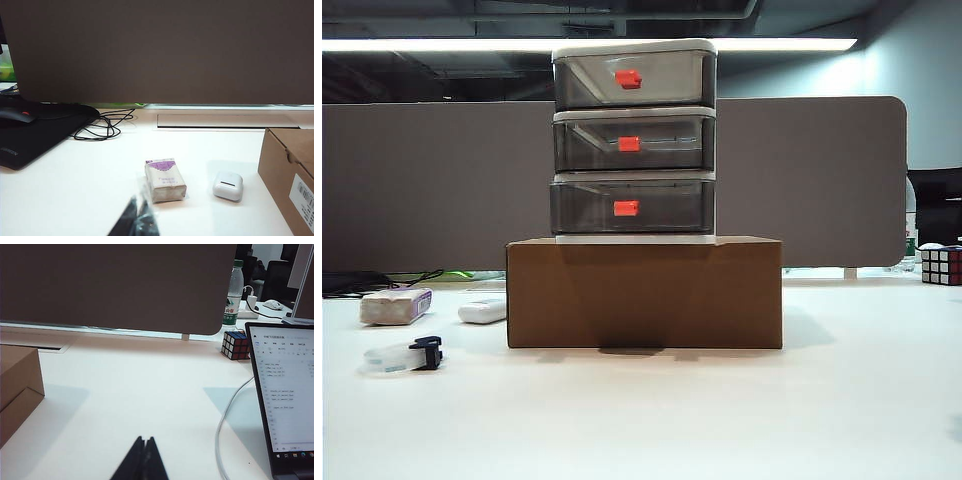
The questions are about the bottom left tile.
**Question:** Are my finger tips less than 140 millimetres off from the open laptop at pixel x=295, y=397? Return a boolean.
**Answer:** false

